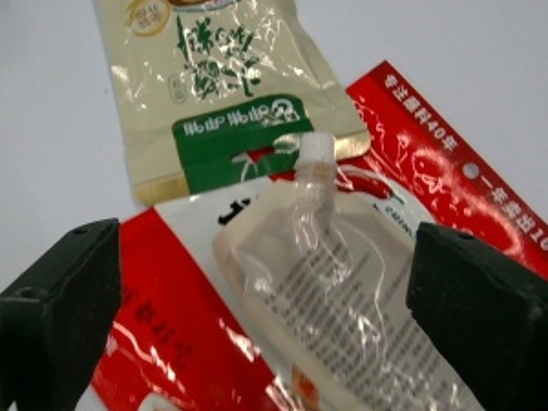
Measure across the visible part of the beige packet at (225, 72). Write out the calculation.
Actual span ≈ 12.4 cm
Edge pixels: (118, 100), (317, 50)
Apparent span = sqrt((317 - 118)^2 + (100 - 50)^2) = 205 px
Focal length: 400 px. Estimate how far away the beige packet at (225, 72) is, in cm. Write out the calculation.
Distance = focal length * actual span / apparent span = 400 * 12.4 / 205 = 24.2 cm
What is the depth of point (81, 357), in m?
0.075
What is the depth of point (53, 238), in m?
0.197
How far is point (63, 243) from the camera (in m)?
0.085
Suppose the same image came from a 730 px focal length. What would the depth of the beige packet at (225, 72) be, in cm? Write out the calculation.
Distance = focal length * actual span / apparent span = 730 * 12.4 / 205 = 44.2 cm
